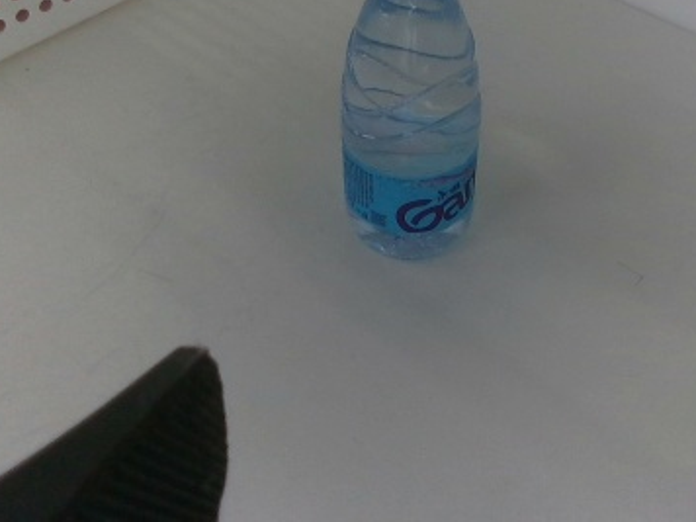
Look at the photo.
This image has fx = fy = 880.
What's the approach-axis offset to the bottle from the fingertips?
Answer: Something like 257 millimetres.
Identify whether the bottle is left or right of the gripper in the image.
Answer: It's left for the bottle.
